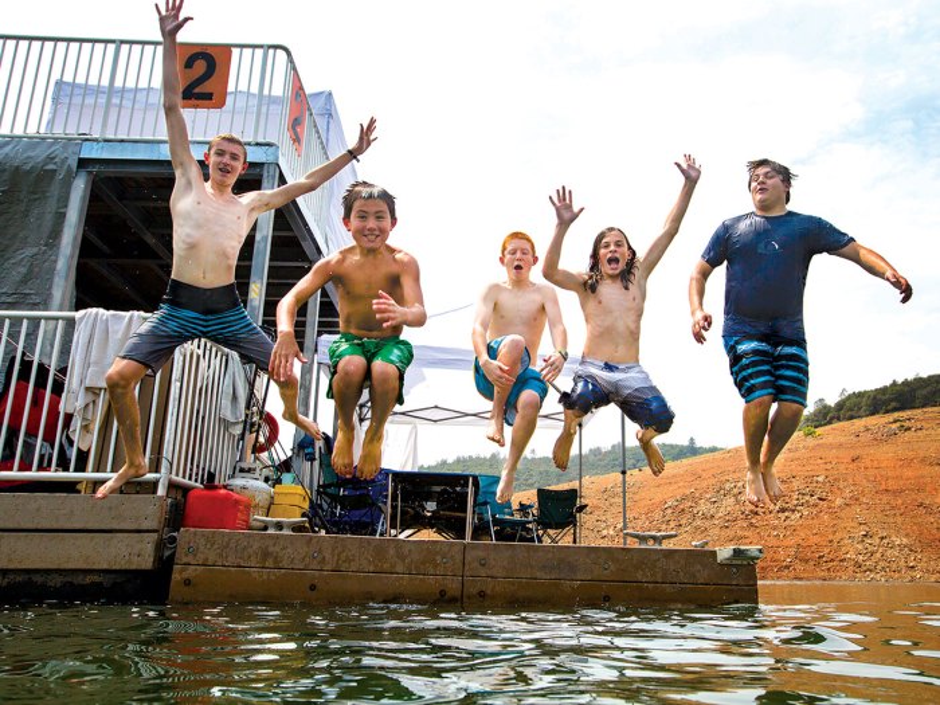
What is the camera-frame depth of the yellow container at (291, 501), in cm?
605.9
